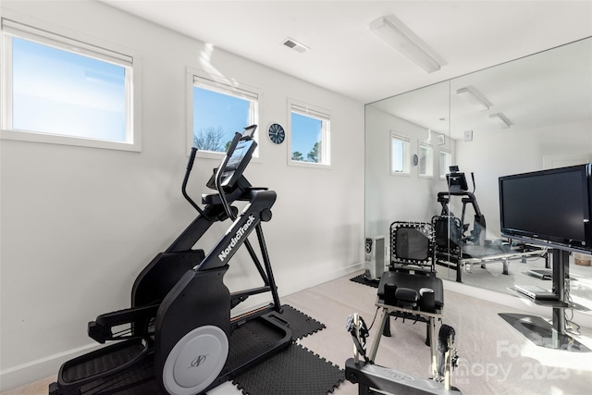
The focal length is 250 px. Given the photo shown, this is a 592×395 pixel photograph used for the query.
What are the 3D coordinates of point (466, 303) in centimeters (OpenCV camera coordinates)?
(211, 132, 311)

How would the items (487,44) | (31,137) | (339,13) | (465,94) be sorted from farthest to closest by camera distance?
(465,94) > (487,44) > (339,13) > (31,137)

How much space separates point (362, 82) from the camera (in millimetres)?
3754

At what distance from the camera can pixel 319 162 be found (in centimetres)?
402

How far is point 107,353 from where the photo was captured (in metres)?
1.87

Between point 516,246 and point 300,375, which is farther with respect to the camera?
point 516,246

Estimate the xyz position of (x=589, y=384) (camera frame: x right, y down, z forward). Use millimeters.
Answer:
(2075, 1320, 1774)

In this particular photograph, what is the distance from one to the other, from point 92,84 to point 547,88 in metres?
4.73

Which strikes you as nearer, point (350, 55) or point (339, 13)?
point (339, 13)

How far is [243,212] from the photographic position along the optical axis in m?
2.02

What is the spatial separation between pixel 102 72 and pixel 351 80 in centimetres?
299

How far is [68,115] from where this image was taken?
2.09 meters

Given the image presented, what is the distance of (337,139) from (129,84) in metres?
2.90

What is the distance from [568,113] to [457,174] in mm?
1228

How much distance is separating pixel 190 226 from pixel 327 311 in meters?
1.85

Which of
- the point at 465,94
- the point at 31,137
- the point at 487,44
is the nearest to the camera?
the point at 31,137

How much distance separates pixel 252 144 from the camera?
6.86 ft

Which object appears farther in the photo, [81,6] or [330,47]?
[330,47]

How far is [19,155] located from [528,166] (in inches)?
193

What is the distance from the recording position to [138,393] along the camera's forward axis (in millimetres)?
1700

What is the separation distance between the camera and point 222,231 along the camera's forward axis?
9.23 feet

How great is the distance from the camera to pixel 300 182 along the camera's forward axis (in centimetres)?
359

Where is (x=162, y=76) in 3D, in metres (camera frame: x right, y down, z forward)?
(-1.30, -1.18, 2.44)
